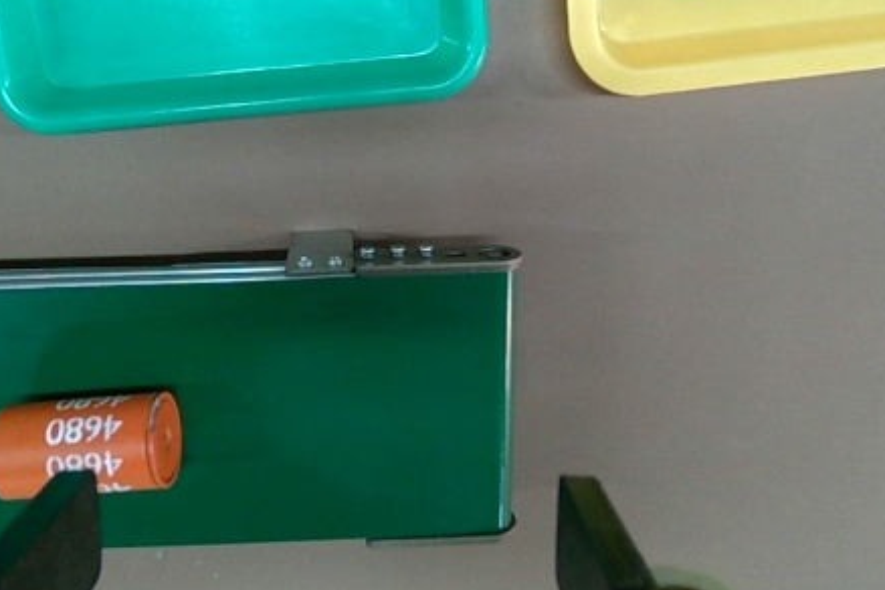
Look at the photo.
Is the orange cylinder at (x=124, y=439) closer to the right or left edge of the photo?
Left
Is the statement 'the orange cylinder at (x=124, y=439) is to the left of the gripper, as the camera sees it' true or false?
True
